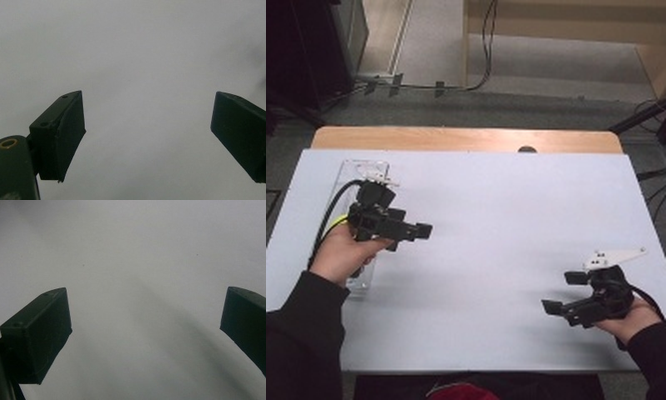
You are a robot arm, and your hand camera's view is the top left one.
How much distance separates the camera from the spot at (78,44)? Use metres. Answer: ~0.218 metres
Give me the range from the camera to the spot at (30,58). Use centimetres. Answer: ~19.3 centimetres
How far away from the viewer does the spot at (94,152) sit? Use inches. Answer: ~7.2 inches
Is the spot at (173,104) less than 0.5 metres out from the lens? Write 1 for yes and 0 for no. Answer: 1
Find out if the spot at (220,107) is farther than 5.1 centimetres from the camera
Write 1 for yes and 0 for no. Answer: 1
